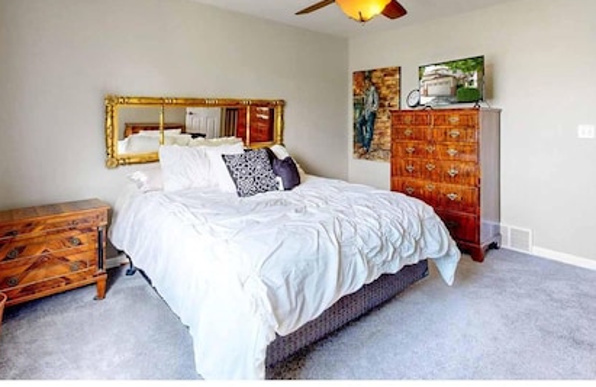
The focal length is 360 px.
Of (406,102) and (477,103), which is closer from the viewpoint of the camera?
(477,103)

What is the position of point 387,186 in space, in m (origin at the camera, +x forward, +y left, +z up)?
(4.50, -1.15, 0.11)

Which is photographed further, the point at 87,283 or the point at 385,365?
the point at 87,283

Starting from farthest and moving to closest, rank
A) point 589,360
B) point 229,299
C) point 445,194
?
point 445,194 → point 589,360 → point 229,299

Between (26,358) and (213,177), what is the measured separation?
5.23 ft

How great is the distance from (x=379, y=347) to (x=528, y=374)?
71 cm

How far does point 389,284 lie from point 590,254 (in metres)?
1.98

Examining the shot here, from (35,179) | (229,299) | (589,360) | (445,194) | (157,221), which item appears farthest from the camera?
(445,194)

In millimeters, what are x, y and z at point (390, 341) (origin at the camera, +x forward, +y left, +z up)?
(2057, -522, -803)

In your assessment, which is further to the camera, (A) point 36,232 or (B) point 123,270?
(B) point 123,270

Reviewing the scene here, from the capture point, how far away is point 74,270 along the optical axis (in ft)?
8.31

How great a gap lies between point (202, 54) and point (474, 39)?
272 centimetres

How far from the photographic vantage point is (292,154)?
4263mm

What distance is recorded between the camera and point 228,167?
9.87 feet

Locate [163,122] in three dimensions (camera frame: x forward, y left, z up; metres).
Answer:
(3.28, 1.19, 0.65)

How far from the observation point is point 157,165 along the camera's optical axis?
10.7 ft

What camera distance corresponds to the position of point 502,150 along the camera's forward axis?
11.3 ft

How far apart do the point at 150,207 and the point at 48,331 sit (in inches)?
34.0

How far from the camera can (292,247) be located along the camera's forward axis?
1.69 m

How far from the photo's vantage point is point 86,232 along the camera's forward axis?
255cm

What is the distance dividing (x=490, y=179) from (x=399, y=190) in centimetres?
88

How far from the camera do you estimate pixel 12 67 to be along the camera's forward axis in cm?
259

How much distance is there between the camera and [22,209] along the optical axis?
2.60 meters
